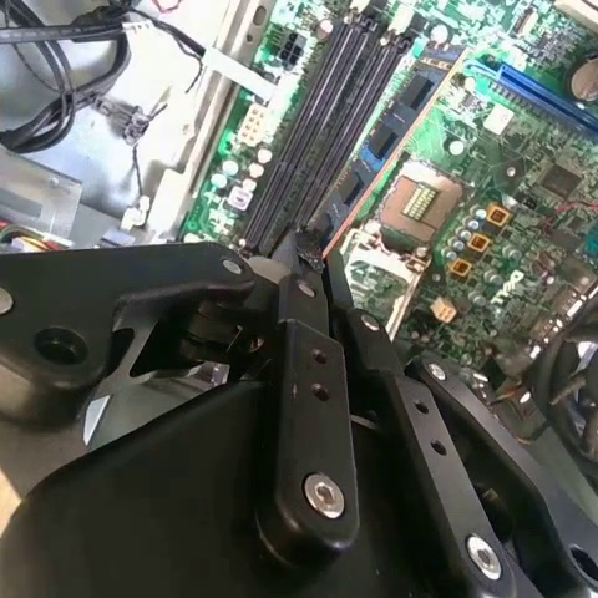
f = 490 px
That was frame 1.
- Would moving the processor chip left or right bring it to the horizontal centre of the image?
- Left.
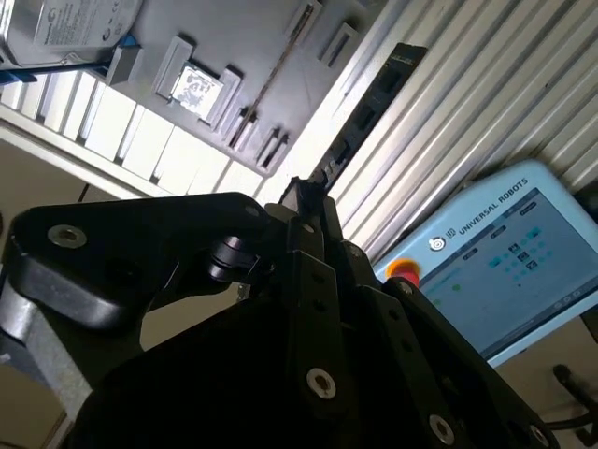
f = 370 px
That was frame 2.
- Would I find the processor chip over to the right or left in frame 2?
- Left.
